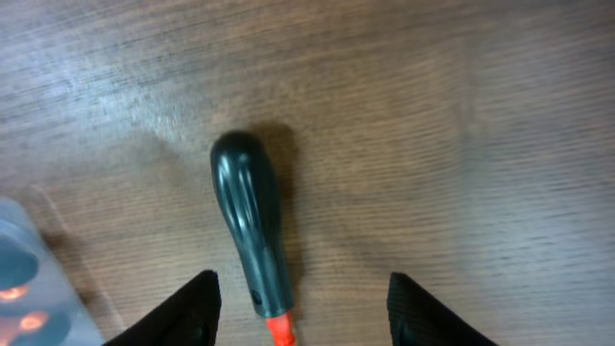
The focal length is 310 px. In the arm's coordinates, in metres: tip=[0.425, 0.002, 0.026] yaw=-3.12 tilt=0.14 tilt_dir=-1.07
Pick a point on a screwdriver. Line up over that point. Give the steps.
Screwdriver: pixel (242, 169)
Spot straight below the gripper: (310, 228)
Gap right in the image ≈ -0.023 m
Gap up in the image ≈ 0.031 m
Image right, in the arm's axes = (cos(yaw), sin(yaw)) = (cos(-3.12), sin(-3.12)) = (-1.000, -0.022)
Image up, in the arm's axes = (-sin(yaw), cos(yaw)) = (0.022, -1.000)
Move = gap right × image right + gap up × image up = -0.023 × (-1.000, -0.022) + 0.031 × (0.022, -1.000) = (0.024, -0.030) m
Goal = tip + move = (0.425, 0.002) + (0.024, -0.030) = (0.449, -0.028) m
Length of the move = √(0.024² + (-0.030)²) = 0.038 m
Lined up already (within 0.02 m)? 0.038 ≥ 0.02, so no
